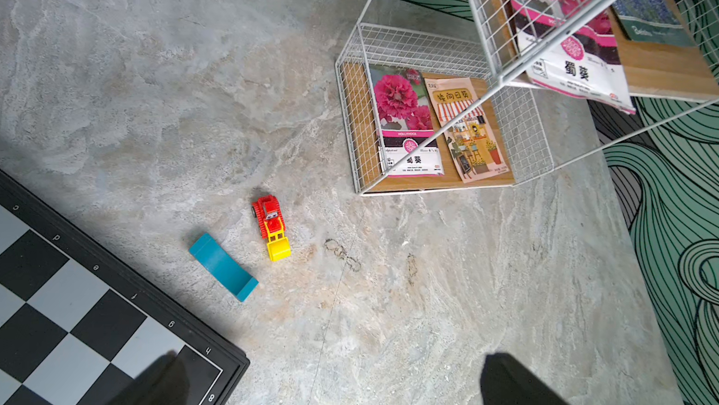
Left/right direction to push the chessboard at (33, 325) to the red-yellow toy vehicle at (267, 211): right.
In this photo, the way the chessboard at (33, 325) must go, left or right, to reach the blue block at (206, 250) is right.
The vertical direction in the picture that takes the red-yellow toy vehicle at (267, 211) to the chessboard at (33, 325) is down.
The answer for where the blue block at (206, 250) is vertically in the image relative to the chessboard at (33, 325) is up.
